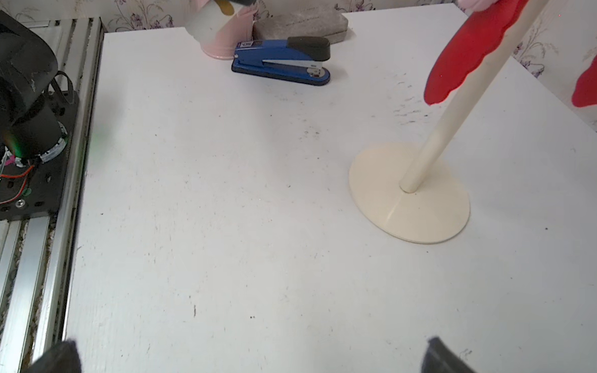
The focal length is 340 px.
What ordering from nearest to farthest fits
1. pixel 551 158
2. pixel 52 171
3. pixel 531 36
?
pixel 52 171, pixel 551 158, pixel 531 36

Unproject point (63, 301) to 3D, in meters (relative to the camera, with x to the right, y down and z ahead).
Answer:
(-0.230, 0.106, 0.306)

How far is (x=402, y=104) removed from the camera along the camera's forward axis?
53.9 centimetres

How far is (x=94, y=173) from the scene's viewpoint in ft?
1.257

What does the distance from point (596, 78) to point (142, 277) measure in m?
0.416

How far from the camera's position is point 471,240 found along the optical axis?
0.415m

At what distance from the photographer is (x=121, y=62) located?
51.0 centimetres

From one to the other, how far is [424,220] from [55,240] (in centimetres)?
40.7

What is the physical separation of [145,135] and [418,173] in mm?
341

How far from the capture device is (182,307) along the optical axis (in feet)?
1.037

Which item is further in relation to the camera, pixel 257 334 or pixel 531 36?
pixel 531 36

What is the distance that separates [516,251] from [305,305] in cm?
24.3

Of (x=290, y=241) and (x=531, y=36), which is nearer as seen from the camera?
(x=290, y=241)

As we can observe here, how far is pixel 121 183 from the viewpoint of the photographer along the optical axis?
1.253 ft

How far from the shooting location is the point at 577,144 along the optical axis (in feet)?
1.770

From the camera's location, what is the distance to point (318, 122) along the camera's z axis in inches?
19.36

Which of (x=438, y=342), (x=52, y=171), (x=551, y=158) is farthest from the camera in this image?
(x=551, y=158)

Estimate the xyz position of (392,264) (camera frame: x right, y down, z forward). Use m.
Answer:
(0.093, 0.074, 0.381)

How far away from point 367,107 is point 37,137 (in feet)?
1.443

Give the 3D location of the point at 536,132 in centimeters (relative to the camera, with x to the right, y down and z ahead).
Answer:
(33.0, -7.3, 54.2)

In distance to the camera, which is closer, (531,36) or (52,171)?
(52,171)

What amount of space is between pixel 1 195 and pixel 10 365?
17.2cm

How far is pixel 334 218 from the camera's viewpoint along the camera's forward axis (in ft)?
1.319
